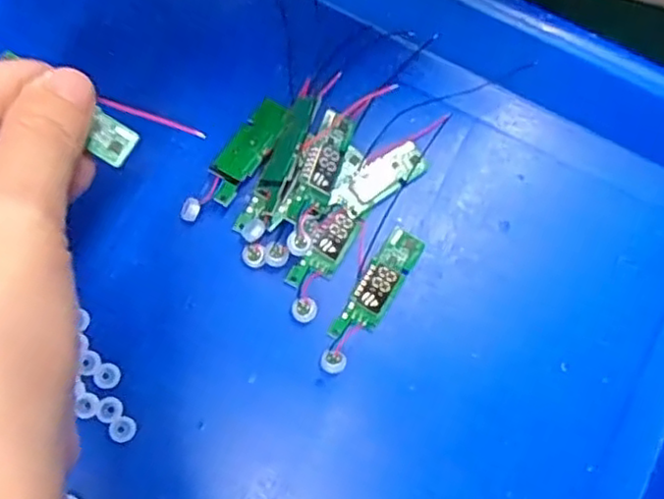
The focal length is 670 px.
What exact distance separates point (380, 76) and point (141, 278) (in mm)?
111

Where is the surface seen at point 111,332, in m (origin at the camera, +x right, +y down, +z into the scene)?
(-0.072, 0.027, 0.220)

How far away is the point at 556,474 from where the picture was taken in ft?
0.711

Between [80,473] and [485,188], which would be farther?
[485,188]

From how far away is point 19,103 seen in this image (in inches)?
6.55

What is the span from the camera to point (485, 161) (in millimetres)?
239

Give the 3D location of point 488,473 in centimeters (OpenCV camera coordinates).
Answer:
(5.0, 7.2, 21.6)

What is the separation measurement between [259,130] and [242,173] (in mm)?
18

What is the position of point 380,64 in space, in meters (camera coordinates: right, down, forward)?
(0.018, -0.068, 0.247)

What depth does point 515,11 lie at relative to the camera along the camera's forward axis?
22.5cm

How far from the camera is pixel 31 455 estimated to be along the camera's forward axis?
12.8 cm

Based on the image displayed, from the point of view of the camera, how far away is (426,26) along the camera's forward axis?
0.239 m

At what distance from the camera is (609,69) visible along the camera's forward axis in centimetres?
22.4

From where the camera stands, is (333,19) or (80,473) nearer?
(80,473)

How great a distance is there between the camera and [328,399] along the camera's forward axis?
0.217 m

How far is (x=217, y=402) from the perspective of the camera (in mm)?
217

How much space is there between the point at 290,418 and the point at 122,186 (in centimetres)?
9.5

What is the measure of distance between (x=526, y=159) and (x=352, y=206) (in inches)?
2.60

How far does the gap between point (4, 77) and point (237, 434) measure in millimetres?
124

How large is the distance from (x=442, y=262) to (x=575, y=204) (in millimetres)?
52
